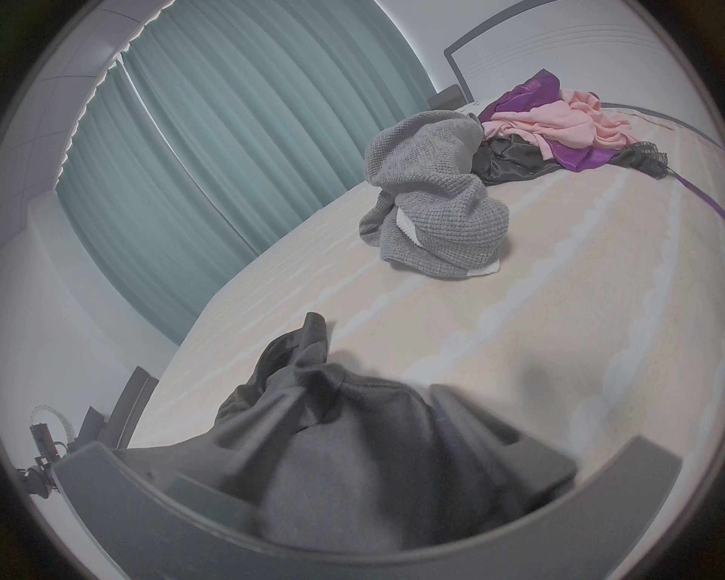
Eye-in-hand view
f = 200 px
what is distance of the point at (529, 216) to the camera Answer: 14.7cm.
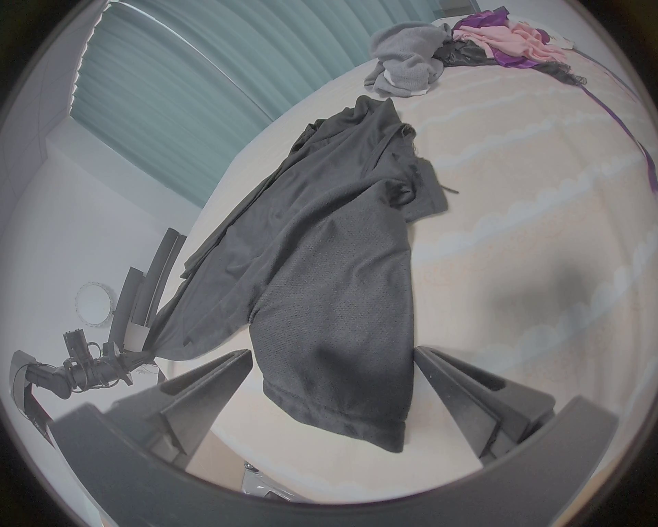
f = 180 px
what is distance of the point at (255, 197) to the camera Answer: 33.1cm.
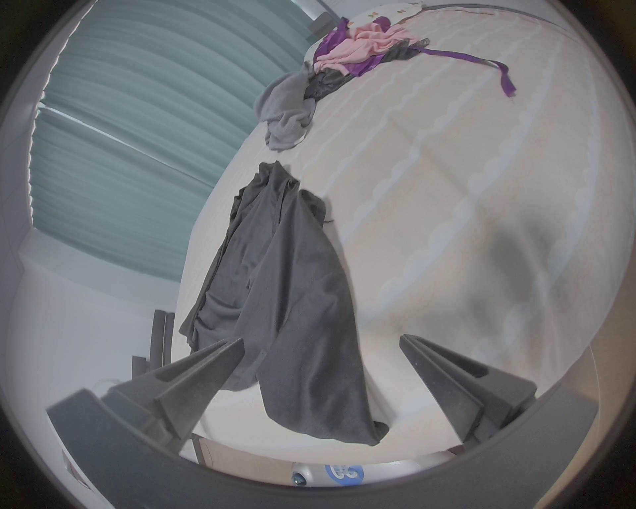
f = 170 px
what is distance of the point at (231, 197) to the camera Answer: 56.8cm.
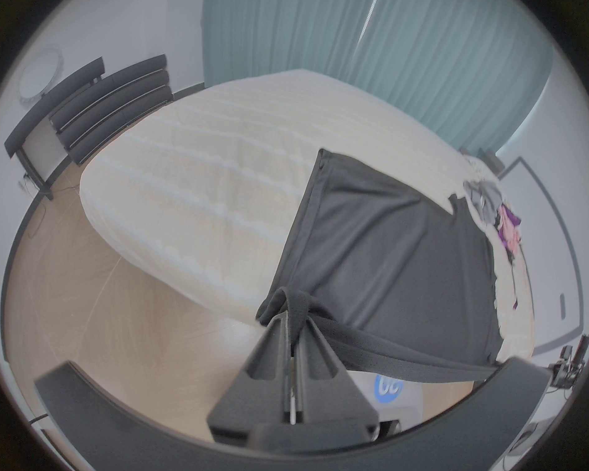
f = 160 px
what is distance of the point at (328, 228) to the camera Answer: 20.9cm.
